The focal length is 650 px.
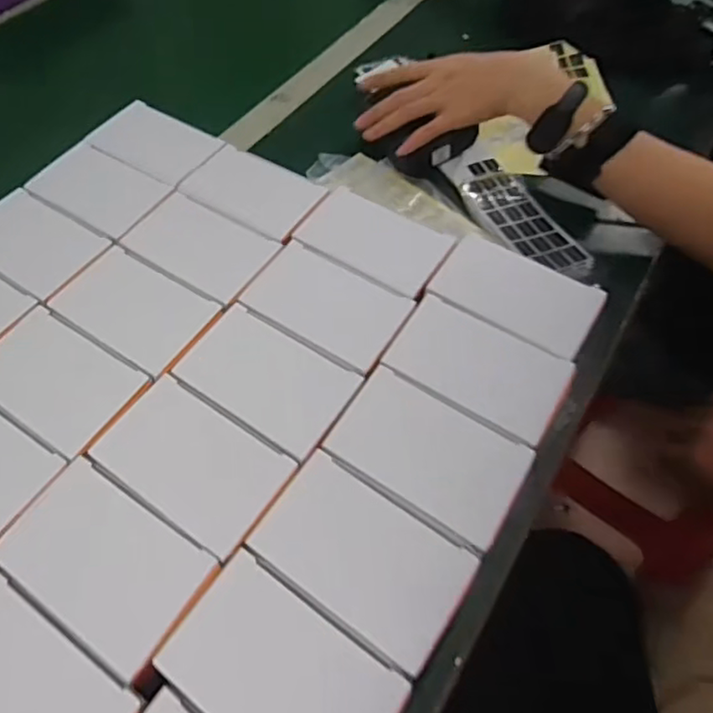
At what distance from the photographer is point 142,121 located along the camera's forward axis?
500 mm

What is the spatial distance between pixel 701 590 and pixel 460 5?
99.6 centimetres

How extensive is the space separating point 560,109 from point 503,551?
0.353 m

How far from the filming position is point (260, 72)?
1.315 meters

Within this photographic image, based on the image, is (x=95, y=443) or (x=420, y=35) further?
(x=420, y=35)

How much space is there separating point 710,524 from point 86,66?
1.234 metres

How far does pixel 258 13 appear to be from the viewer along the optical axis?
4.132 feet

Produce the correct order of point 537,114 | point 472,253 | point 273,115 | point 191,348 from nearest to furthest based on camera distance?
point 191,348
point 472,253
point 537,114
point 273,115

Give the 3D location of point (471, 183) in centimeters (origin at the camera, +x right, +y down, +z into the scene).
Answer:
(11.0, -16.9, 62.5)

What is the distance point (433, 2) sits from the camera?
2.695 ft

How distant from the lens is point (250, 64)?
1.297 m

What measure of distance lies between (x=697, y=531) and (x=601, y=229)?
0.737 metres

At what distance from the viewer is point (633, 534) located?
1.215 metres

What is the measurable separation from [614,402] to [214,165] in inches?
34.29

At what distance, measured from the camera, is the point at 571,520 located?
4.190 ft

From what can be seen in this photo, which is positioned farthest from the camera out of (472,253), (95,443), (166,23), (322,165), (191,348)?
(166,23)

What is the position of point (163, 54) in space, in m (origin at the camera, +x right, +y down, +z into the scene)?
(-0.379, -0.594, 1.191)

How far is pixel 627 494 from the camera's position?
4.017ft

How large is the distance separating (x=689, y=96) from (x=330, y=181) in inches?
17.50

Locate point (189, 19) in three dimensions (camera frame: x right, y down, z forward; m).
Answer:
(-0.328, -0.664, 1.191)

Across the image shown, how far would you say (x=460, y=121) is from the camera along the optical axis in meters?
0.573

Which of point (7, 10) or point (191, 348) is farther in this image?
point (7, 10)

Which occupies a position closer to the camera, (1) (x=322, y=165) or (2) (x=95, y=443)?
(2) (x=95, y=443)
